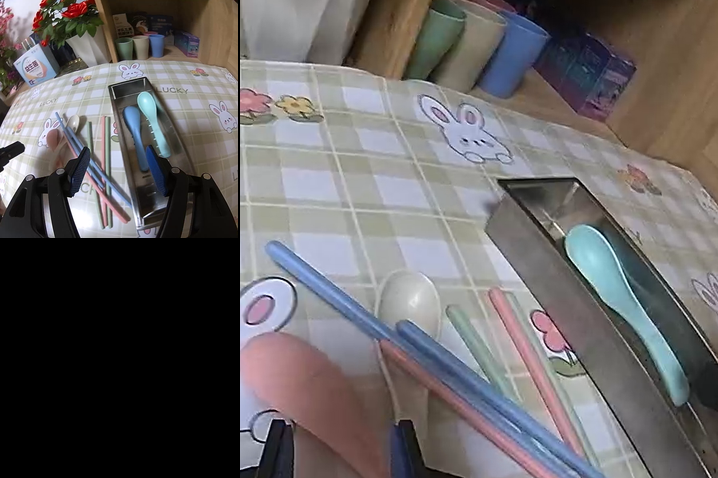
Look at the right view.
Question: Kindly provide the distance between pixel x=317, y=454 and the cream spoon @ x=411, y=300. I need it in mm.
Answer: 95 mm.

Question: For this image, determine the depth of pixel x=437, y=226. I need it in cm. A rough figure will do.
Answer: 33 cm.

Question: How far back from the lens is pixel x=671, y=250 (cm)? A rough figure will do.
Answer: 50 cm.

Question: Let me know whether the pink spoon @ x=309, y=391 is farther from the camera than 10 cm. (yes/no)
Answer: Yes.

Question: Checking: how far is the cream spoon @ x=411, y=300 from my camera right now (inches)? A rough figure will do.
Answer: 10 in.

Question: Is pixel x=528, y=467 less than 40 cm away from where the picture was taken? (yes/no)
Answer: Yes.

